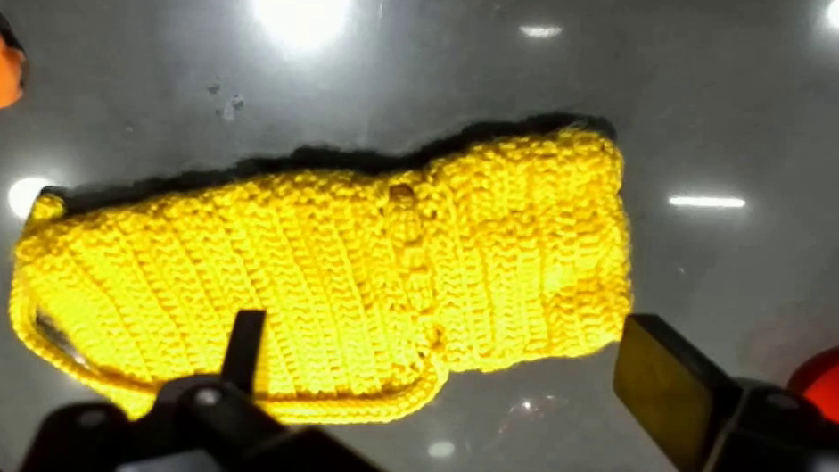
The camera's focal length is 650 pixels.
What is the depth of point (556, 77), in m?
0.278
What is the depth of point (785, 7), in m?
0.264
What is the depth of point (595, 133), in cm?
28.4
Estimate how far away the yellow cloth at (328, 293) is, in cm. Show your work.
Real span ≈ 30.8 cm
Edges: (16, 332), (628, 256)
Span in the image = √((628 - 16)² + (332 - 256)²) = 617 px
Depth = focal length · real span / span in the image = 650 · 30.8 / 617 = 32.4 cm
